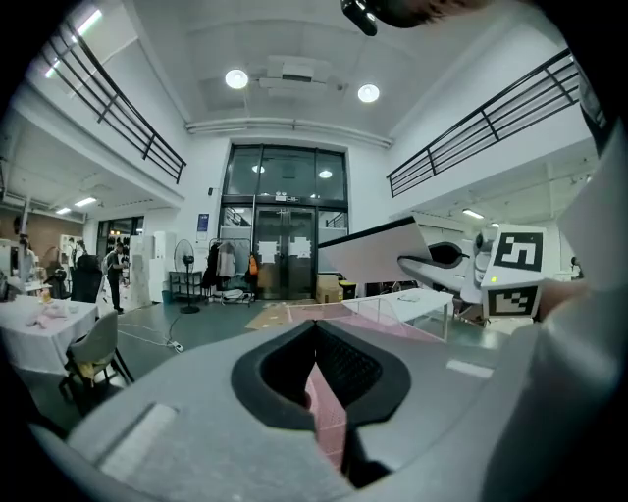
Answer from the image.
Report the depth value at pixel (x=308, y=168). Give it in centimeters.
~396.2 centimeters

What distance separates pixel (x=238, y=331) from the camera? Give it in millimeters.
~1895 millimeters

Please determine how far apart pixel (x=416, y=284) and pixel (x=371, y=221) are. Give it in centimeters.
~198.4 centimeters

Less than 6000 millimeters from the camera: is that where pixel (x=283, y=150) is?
yes

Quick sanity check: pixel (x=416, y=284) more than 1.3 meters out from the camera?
yes

